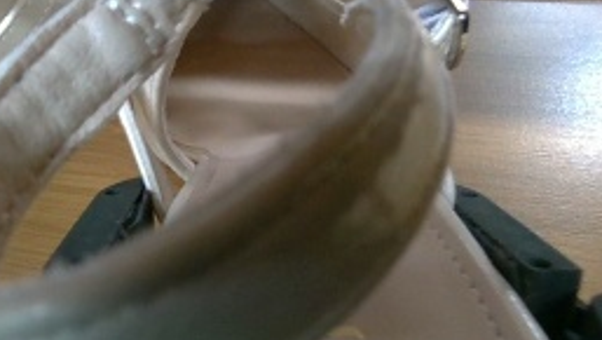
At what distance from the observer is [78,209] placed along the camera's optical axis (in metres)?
0.154

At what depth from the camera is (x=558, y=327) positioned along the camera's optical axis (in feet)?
0.252

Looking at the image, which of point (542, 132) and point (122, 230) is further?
point (542, 132)

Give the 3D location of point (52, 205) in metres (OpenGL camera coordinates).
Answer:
(-0.080, -0.011, -0.156)

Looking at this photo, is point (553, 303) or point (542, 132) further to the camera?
point (542, 132)

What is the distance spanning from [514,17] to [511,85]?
44 mm

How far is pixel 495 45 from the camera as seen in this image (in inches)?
8.19

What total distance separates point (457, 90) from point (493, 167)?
37 mm

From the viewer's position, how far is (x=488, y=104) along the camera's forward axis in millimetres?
186

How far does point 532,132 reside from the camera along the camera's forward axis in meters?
0.177

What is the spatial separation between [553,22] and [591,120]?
5.7 centimetres

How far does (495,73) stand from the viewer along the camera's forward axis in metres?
0.197

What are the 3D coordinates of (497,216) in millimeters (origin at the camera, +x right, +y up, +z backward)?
(34, -8, -94)

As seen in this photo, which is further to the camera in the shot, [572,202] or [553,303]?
[572,202]

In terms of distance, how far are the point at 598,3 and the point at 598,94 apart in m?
0.059

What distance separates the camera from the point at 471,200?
99mm

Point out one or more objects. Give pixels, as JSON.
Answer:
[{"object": "ankle strap", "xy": [132, 263]}, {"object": "small metal buckle", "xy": [450, 12]}]

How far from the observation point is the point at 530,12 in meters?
0.222
